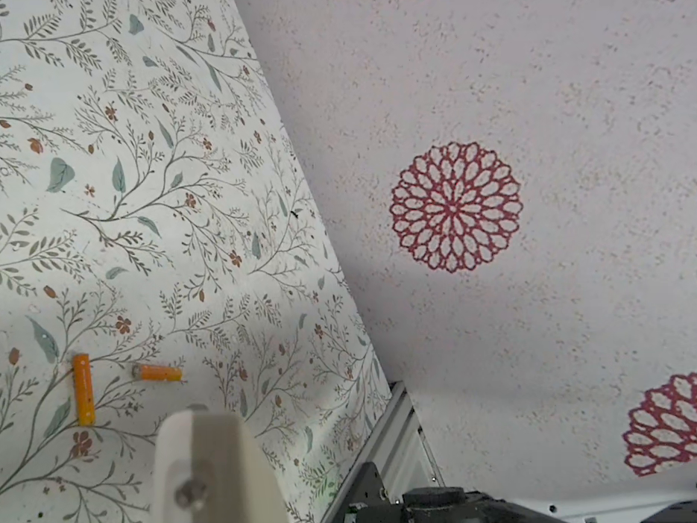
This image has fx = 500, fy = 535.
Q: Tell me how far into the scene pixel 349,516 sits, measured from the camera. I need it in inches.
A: 20.4 in
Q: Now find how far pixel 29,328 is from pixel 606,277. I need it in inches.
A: 26.8 in
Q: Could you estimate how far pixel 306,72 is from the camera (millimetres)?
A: 791 mm
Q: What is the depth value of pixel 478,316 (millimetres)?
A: 780 mm
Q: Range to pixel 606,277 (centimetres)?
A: 72.5 cm
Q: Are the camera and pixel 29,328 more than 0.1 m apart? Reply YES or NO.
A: YES
